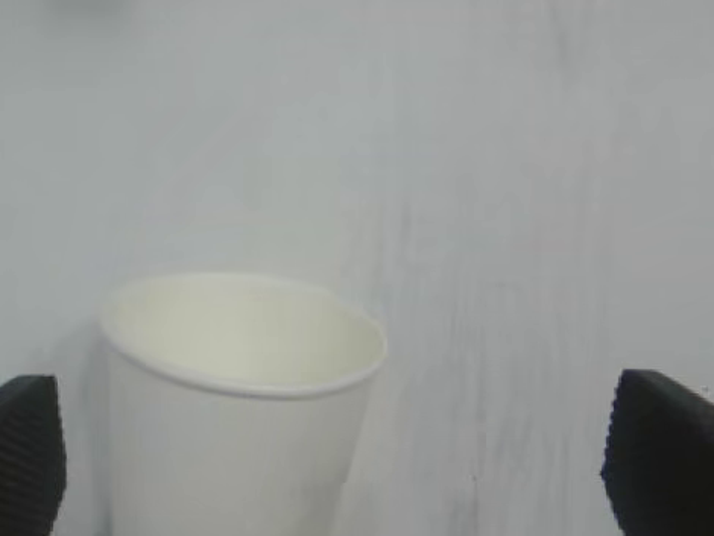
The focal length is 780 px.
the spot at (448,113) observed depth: 213 millimetres
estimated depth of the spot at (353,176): 215 millimetres
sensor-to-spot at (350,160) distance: 214 millimetres
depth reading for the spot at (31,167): 213 millimetres
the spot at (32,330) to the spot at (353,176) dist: 99 millimetres
